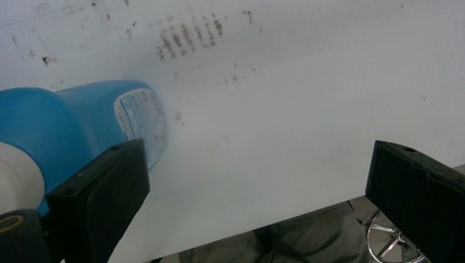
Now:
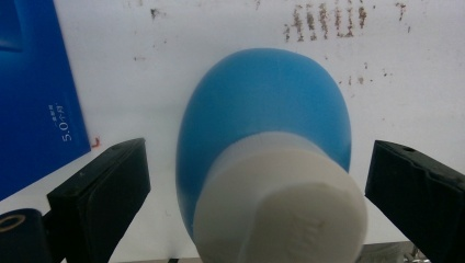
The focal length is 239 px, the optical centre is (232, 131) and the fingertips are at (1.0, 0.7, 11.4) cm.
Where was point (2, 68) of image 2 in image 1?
out of view
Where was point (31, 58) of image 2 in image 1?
out of view
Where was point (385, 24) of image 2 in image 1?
[240, 29]
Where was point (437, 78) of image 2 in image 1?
[298, 63]
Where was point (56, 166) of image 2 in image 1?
out of view
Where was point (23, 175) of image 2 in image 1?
out of view
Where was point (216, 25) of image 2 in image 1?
[100, 60]
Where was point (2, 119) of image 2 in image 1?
out of view
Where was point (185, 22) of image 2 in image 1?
[74, 62]
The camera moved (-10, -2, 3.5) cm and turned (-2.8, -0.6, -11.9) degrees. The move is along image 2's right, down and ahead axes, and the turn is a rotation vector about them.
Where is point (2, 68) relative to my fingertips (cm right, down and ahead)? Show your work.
Match in image 1: out of view, so can't triangulate
Estimated depth ≈ 15.4 cm
Right of the camera = (x - centre x) · depth / focal length = (2 - 232) · 15.4 / 239 = -14.8 cm
Down from the camera = (y - centre y) · depth / focal length = (68 - 131) · 15.4 / 239 = -4.1 cm
From the fingertips = (right, down, depth) - fingertips = (-14.8, -4.1, 15.4) - (1.0, 0.7, 11.4) = (-15.8, -4.8, 4.0) cm
Would the fingertips close on that exact spot? no
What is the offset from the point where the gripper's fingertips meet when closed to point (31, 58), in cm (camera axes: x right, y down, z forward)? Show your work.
Match in image 1: out of view, so can't triangulate
Estimated depth ≈ 17.4 cm
Right of the camera ≈ -14.8 cm
Down from the camera ≈ -5.4 cm
From the fingertips = (right, down, depth) - fingertips = (-14.8, -5.4, 17.4) - (1.0, 0.7, 11.4) = (-15.8, -6.1, 6.0) cm
Would the fingertips close on that exact spot? no
